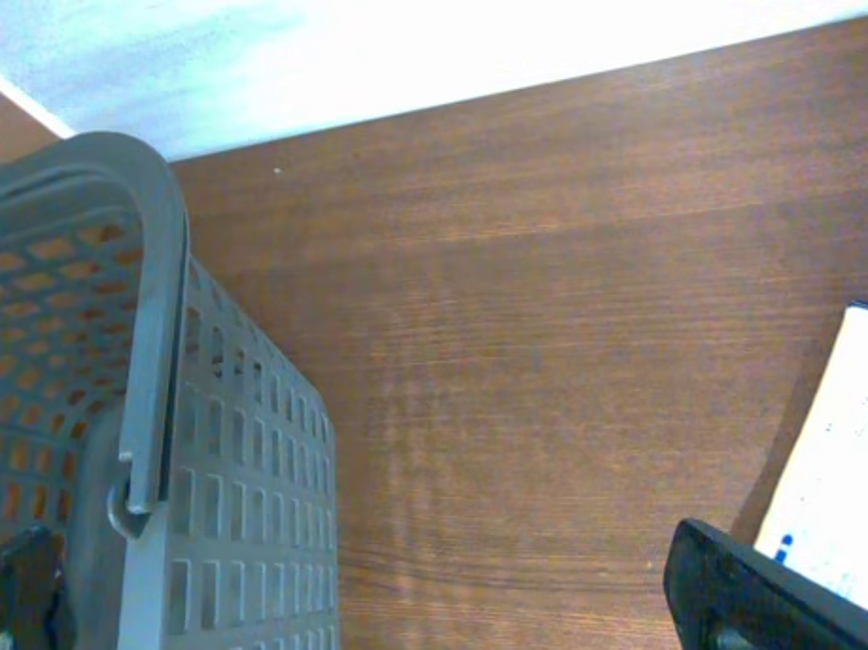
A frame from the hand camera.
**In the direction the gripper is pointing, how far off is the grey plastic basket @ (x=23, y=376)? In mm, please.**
319 mm

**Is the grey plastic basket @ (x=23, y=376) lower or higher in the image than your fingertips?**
Higher

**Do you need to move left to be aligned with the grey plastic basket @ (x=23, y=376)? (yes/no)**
Yes

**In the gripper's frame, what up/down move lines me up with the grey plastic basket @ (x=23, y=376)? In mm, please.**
Down by 149 mm

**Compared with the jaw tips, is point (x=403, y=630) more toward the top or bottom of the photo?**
Bottom

